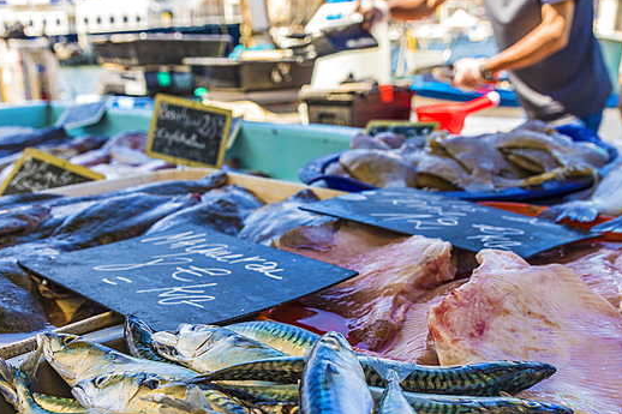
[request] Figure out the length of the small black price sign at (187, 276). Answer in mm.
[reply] Around 330 millimeters
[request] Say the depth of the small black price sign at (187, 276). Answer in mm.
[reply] Around 786 millimeters
